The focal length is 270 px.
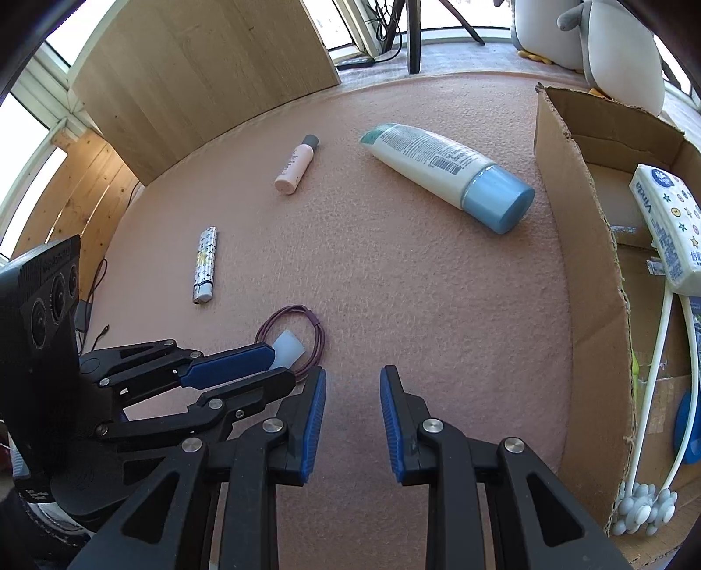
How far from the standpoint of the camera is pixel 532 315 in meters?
0.12

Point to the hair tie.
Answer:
(306,319)

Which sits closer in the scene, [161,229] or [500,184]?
[500,184]

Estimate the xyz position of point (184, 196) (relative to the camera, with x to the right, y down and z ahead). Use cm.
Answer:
(-25.0, -16.2, 32.5)

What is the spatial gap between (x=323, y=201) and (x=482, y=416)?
185 millimetres

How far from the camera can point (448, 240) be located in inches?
5.98

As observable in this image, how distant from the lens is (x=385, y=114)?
223mm

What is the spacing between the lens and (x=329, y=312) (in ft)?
0.54

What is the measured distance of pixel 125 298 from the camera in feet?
0.98

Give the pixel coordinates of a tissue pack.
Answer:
(670, 228)

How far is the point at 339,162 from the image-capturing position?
215 millimetres

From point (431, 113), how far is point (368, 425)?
0.861ft

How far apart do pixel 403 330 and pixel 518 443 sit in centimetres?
8.8

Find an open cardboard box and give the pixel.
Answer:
(582, 245)

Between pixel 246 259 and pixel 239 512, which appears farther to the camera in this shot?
pixel 246 259

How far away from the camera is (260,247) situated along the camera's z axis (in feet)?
0.69

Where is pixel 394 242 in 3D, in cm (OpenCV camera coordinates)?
(2.7, -3.9, 16.5)

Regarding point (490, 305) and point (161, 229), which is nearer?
point (490, 305)

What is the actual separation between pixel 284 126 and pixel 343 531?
1.326ft

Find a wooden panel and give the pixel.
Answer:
(197,79)

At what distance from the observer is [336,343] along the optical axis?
0.15m
